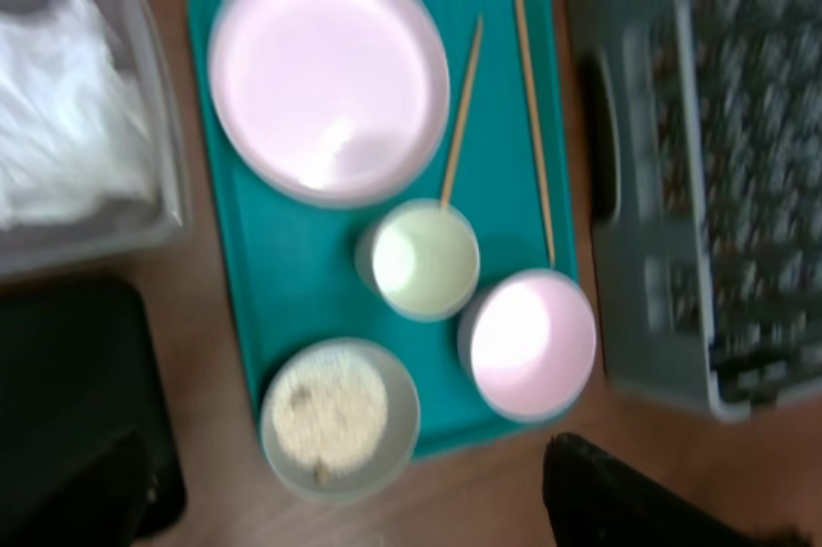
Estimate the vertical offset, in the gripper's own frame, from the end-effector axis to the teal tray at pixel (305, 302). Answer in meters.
Move 0.123 meters down.

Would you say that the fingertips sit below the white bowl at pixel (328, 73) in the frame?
Yes.

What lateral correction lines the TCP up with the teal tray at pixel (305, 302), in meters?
Roughly 0.035 meters left.

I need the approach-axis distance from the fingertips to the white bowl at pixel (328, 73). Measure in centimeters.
Approx. 35.0 centimeters.

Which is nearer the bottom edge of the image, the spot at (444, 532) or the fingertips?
The spot at (444, 532) is nearer the bottom of the image than the fingertips.

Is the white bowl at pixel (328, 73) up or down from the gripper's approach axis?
You'd move up.

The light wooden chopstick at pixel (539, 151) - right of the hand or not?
yes

